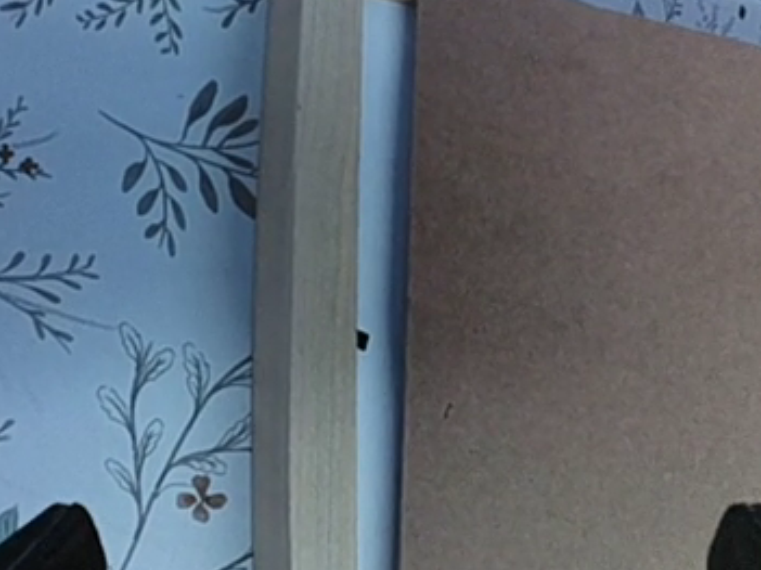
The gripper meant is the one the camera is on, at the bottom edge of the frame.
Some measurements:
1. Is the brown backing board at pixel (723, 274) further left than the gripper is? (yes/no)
no
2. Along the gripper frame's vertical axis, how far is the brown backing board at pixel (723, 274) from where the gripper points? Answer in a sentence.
The gripper's vertical error to the brown backing board at pixel (723, 274), expressed in its own frame, is 1.2 in down.
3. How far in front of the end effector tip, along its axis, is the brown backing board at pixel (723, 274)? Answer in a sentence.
The forward offset of the brown backing board at pixel (723, 274) from the gripper's fingertips along the tool axis is 4.7 in.
